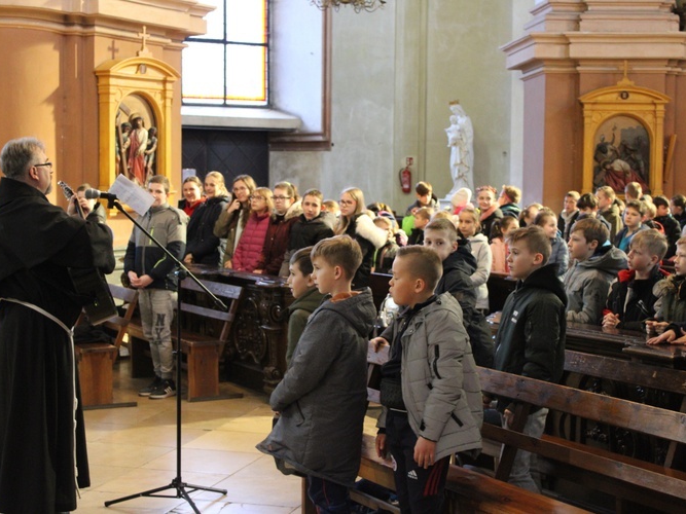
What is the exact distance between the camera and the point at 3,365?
4714 millimetres

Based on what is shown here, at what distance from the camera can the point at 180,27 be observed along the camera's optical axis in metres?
13.5

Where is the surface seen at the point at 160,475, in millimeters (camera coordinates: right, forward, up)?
(-1074, 6007, -1290)

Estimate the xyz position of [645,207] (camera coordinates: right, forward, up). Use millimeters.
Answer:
(2971, 10079, 490)

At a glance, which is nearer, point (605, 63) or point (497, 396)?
point (497, 396)

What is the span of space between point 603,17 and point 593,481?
11493 mm

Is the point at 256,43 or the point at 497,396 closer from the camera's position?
the point at 497,396

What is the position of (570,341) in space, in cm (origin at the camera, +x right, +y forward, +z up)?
(130, 586, -49)

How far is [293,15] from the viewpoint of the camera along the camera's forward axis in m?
20.9

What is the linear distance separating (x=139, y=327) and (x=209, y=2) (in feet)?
41.6

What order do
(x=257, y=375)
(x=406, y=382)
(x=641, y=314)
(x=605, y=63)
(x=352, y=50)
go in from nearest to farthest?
(x=406, y=382)
(x=641, y=314)
(x=257, y=375)
(x=605, y=63)
(x=352, y=50)

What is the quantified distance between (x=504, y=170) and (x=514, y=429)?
16704 mm

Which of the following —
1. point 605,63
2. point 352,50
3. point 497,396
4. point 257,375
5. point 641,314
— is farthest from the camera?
point 352,50

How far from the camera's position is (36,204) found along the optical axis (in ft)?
15.4

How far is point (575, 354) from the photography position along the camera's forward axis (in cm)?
515

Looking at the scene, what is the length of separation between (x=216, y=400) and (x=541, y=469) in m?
3.93

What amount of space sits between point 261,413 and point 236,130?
1327 centimetres

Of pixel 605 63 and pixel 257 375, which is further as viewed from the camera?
pixel 605 63

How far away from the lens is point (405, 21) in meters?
20.9

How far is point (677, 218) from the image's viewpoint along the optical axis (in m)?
11.9

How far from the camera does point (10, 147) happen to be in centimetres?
476

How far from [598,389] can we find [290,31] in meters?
16.6

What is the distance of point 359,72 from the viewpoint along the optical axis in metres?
20.7
